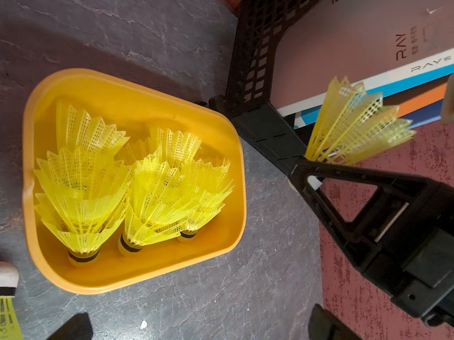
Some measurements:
**Question:** If I crop the image to keep only what lies right of the gripper, will the shuttlecock located at (350, 122) still be in the crop?
**Answer:** yes

**Question:** To reach the shuttlecock located at (350, 122) from the image centre, should the gripper move towards or away from the image's right edge?
**Answer:** towards

